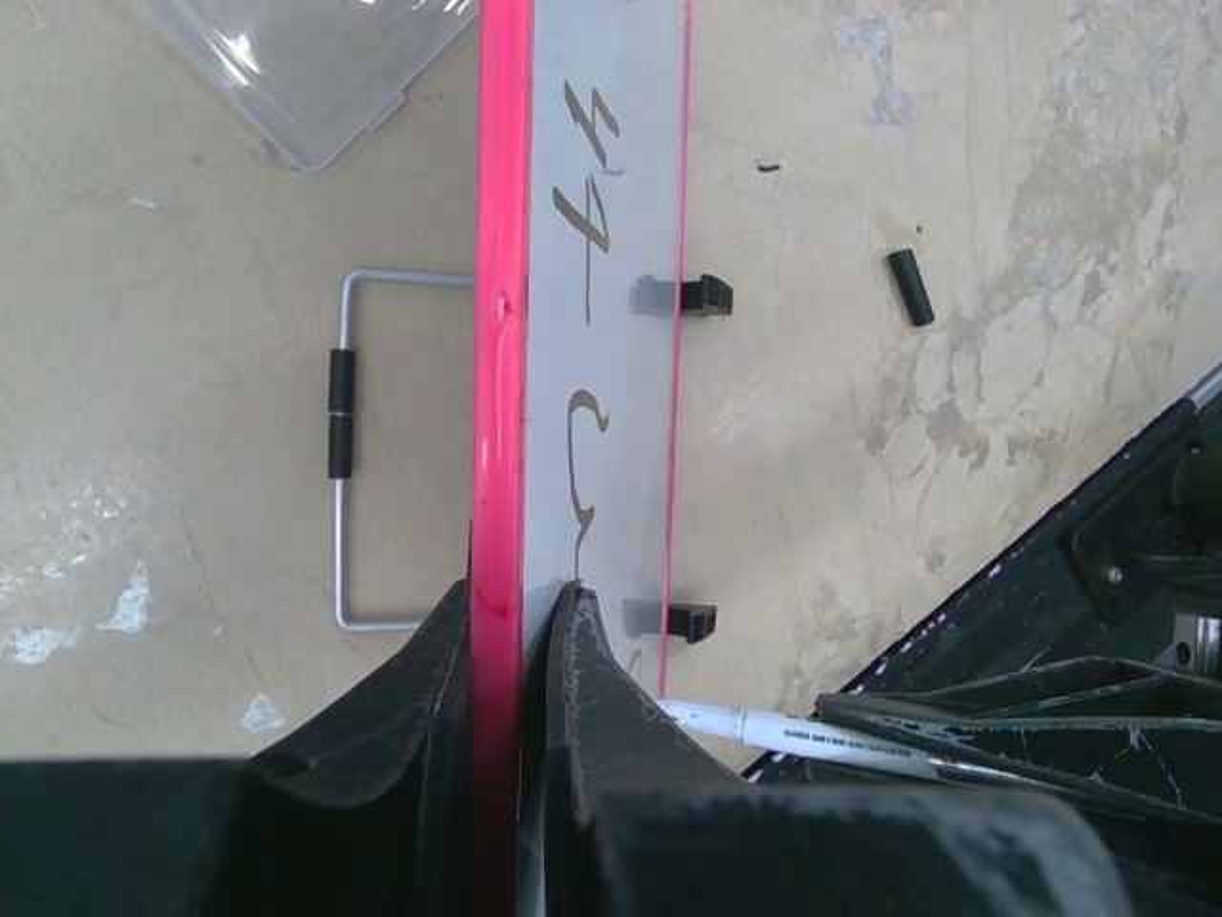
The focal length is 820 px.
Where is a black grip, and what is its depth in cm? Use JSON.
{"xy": [338, 402], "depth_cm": 34.1}
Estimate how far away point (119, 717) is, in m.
0.330
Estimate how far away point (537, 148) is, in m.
0.110
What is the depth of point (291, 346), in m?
0.337
